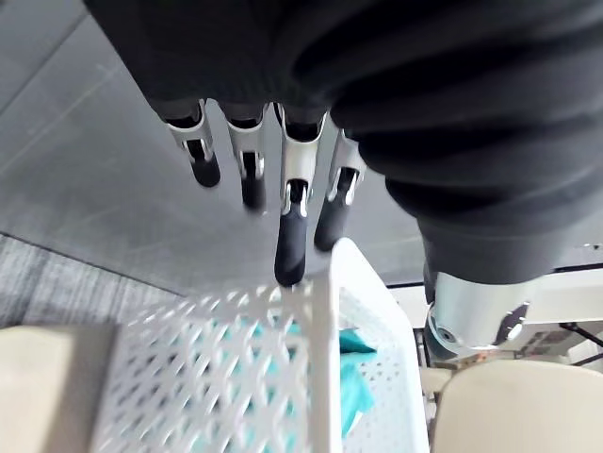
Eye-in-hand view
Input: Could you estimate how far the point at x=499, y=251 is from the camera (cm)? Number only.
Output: 8.1
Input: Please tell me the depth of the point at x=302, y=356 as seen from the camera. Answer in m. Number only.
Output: 0.119
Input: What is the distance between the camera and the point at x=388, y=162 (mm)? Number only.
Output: 63
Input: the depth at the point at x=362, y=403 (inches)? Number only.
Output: 10.4
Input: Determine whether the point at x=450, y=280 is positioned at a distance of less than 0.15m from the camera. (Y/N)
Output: Y
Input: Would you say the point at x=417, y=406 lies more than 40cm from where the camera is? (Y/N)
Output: N
